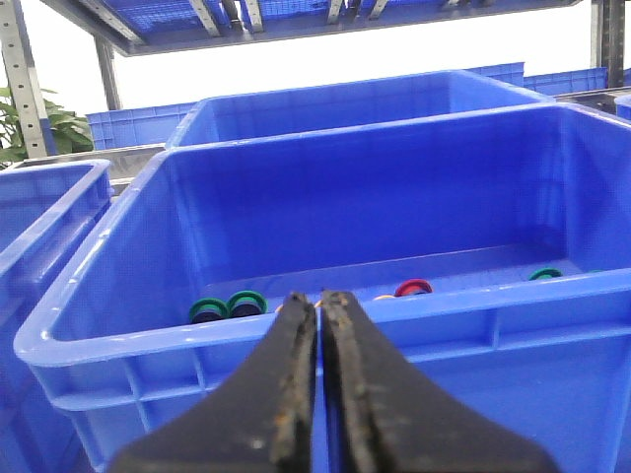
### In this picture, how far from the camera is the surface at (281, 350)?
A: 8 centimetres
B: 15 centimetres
A: 8 centimetres

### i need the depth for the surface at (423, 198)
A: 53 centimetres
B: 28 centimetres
A: 53 centimetres

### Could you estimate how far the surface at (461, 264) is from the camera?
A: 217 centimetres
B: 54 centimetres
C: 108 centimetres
B: 54 centimetres

